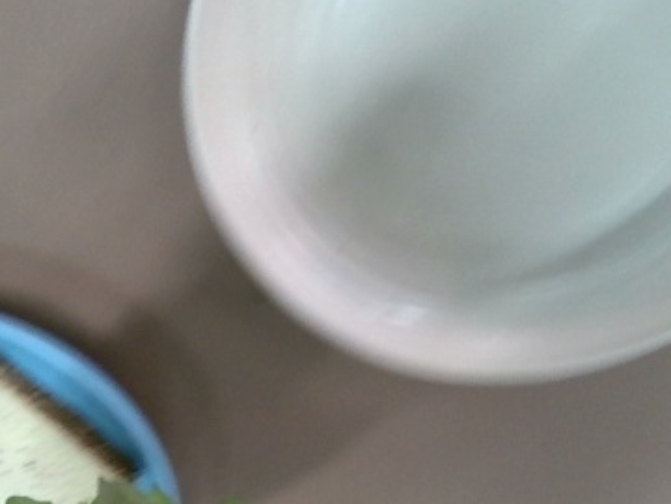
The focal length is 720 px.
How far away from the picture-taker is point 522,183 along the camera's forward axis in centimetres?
24.4

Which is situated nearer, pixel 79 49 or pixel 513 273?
pixel 79 49

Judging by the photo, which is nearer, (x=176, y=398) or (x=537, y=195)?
(x=537, y=195)

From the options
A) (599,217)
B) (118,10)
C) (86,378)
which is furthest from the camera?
(86,378)

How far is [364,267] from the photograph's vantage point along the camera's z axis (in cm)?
25.3

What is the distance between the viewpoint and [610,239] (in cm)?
25.1

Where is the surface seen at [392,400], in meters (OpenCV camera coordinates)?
(0.022, 0.059, 0.289)

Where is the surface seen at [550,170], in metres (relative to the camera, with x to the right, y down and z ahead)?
(0.068, -0.025, 0.242)

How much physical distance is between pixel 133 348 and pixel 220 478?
0.245ft

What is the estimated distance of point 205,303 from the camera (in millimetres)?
271

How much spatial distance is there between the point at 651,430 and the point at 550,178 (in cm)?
11.8

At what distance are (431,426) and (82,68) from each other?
0.189 metres

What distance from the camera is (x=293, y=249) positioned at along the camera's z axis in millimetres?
246

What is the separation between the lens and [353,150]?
23.9 centimetres

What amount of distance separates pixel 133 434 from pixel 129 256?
0.248 feet

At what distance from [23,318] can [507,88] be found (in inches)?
7.74

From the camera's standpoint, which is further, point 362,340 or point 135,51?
point 362,340

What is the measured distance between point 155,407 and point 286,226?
0.346 feet

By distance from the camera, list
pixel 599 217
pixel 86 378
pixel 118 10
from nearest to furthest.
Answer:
pixel 118 10
pixel 599 217
pixel 86 378

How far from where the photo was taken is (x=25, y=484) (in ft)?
0.954

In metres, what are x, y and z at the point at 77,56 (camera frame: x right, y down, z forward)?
(-0.084, -0.064, 0.233)

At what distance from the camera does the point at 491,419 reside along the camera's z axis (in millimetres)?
292

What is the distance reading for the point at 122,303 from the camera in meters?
0.272
